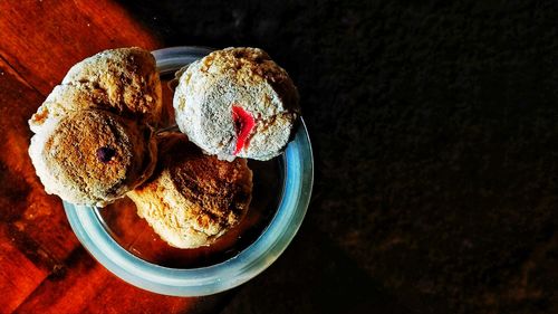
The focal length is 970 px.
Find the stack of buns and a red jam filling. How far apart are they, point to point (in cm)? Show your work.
Stack of buns: at (152, 160), depth ≈ 52.4 cm
Red jam filling: at (242, 126), depth ≈ 50.7 cm
Gap across the image ≈ 5.2 cm
Depth gap = 52.4 - 50.7 = 1.7 cm
Straight-line distance = √(gap across the image² + depth gap²) = √(5.2² + 1.7²) = 5.5 cm
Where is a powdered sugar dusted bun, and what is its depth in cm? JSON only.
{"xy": [107, 87], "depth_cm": 51.4}
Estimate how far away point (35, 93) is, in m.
0.636
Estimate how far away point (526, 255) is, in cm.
74.6
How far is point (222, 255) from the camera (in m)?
0.618
